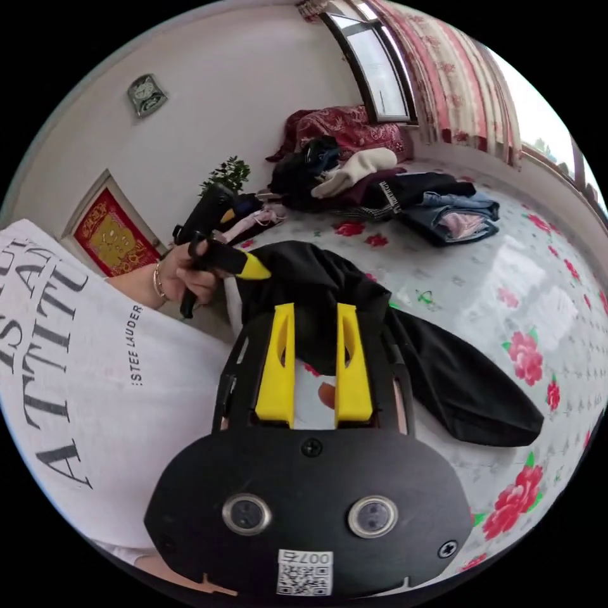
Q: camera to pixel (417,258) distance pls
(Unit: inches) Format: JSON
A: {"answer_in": 19.6}
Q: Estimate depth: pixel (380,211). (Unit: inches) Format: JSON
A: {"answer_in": 25.5}
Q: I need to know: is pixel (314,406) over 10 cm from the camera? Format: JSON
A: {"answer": true}
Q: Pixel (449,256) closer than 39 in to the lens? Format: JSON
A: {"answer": true}
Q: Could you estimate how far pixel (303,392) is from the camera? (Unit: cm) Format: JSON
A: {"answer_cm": 35.7}
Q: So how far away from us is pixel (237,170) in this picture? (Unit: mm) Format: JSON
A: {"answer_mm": 988}
